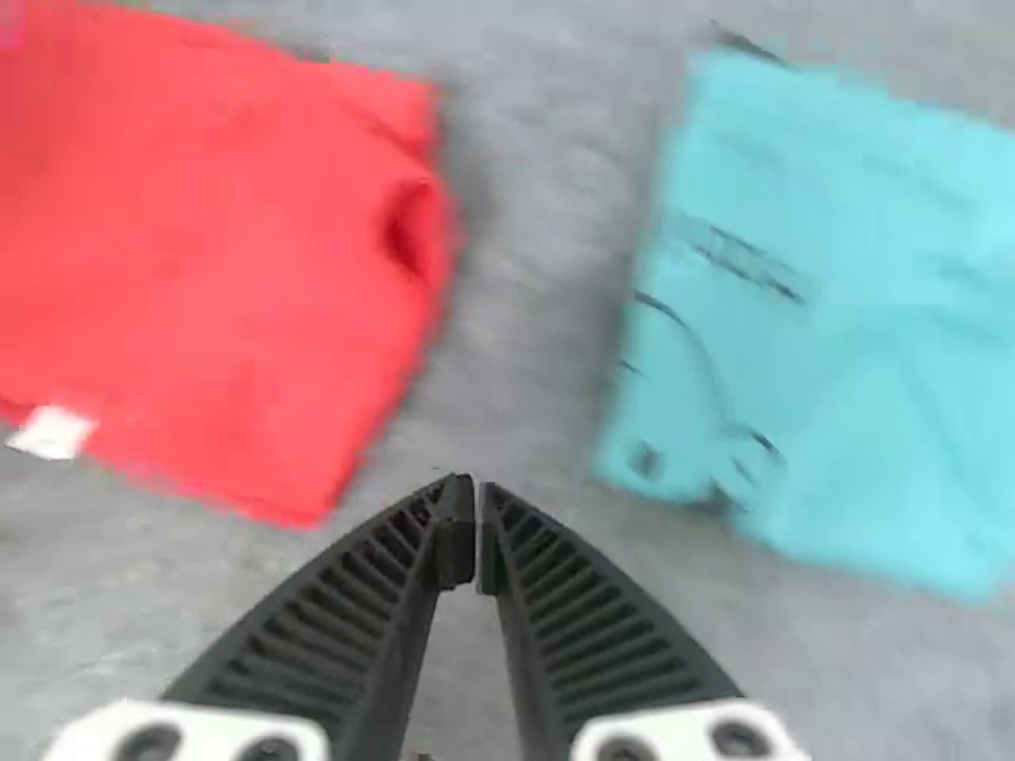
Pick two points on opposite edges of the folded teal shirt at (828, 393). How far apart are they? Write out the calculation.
True size: about 16.6 cm
Edges: (791, 557), (895, 99)
Size in the image = sqrt((895 - 791)^2 + (557 - 99)^2) = 470 px
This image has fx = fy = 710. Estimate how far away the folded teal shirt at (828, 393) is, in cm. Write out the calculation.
Depth = focal length * true size / size in the image = 710 * 16.6 / 470 = 25.1 cm
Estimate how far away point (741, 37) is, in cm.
29.4
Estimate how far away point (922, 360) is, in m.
0.249
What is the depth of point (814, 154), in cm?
25.7
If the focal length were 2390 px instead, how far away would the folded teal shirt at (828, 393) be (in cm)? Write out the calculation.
Depth = focal length * true size / size in the image = 2390 * 16.6 / 470 = 84.4 cm
